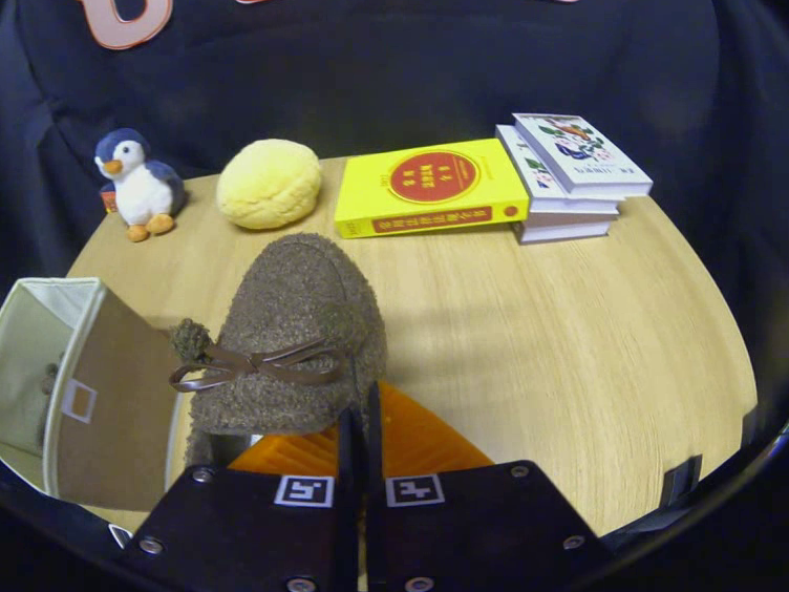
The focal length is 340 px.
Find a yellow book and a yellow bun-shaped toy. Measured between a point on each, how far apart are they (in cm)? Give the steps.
Yellow book: at (439, 186), depth: about 48.5 cm
Yellow bun-shaped toy: at (271, 175), depth: about 48.7 cm
Difference in the image plane: about 24.7 cm
Depth difference = 48.7 - 48.5 = 0.2 cm
Straight-line distance = sqrt(difference in the image plane^2 + depth difference^2) = sqrt(24.7^2 + 0.2^2) = 24.7 cm
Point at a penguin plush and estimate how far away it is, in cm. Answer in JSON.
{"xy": [149, 188], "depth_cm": 54.8}
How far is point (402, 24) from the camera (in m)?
0.502
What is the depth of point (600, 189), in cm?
39.4
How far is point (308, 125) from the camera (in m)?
0.692
